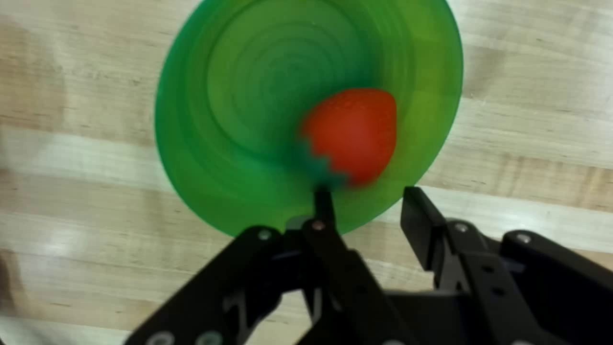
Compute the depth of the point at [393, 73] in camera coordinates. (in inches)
Somewhere near 7.1 in.
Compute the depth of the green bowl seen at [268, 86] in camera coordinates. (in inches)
Somewhere near 7.1 in.
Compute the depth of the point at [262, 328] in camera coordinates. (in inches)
Somewhere near 9.5 in.
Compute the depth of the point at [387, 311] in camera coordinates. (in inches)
Somewhere near 3.0 in.
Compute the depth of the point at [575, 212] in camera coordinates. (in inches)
Somewhere near 8.4 in.
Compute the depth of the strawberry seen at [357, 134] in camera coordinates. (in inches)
Somewhere near 6.2 in.
